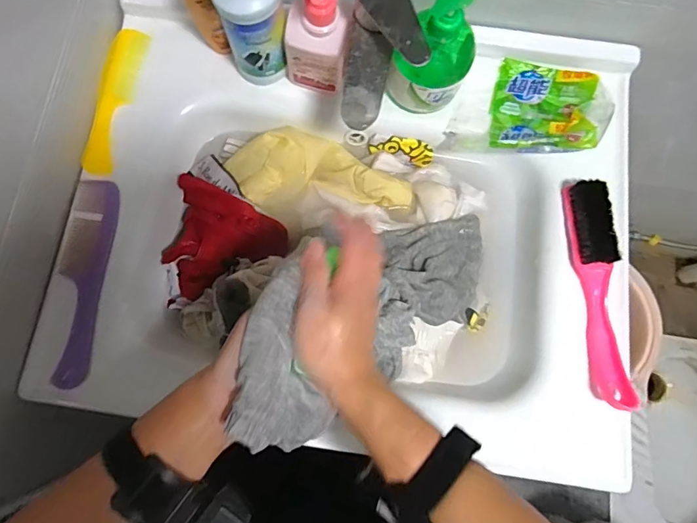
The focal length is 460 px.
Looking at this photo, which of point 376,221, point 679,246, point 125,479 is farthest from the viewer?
point 679,246

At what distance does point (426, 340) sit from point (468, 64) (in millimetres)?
295

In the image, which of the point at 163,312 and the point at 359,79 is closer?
the point at 359,79

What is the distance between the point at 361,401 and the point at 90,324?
31.7 cm

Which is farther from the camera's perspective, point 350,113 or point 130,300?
point 130,300

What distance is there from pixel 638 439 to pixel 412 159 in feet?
3.67

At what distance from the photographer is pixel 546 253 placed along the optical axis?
0.51 meters

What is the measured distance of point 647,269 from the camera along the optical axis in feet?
4.50

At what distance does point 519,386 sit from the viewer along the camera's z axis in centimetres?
49.4

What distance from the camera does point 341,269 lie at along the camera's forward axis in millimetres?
346

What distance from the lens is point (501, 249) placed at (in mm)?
565

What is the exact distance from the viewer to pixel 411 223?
21.83 inches

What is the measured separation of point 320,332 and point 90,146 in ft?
1.19

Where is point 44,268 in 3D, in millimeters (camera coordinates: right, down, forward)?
(-314, 7, 458)

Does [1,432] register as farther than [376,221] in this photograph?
No

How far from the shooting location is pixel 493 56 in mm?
523

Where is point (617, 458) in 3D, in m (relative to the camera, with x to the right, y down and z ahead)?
(0.252, 0.184, 0.464)

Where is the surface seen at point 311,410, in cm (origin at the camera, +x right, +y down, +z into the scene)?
(-2.9, 11.0, 35.0)

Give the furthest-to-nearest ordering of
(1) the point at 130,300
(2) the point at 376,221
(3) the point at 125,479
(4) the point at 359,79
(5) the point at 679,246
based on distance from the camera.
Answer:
(5) the point at 679,246 → (2) the point at 376,221 → (1) the point at 130,300 → (4) the point at 359,79 → (3) the point at 125,479

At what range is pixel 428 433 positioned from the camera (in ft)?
1.00

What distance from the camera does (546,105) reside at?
20.77 inches

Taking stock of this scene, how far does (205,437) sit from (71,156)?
0.34 metres

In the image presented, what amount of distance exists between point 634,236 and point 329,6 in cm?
96.3
